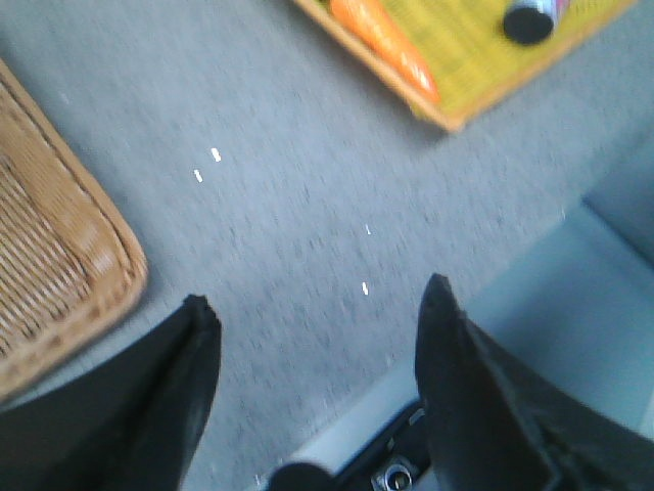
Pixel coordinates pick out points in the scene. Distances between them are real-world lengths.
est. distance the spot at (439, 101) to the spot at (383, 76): 3.4 inches.
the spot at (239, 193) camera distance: 15.9 inches.
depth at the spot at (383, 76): 15.3 inches.
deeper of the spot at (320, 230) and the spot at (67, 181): The spot at (320, 230).
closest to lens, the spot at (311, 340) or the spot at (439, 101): The spot at (311, 340).
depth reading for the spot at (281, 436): 13.3 inches.
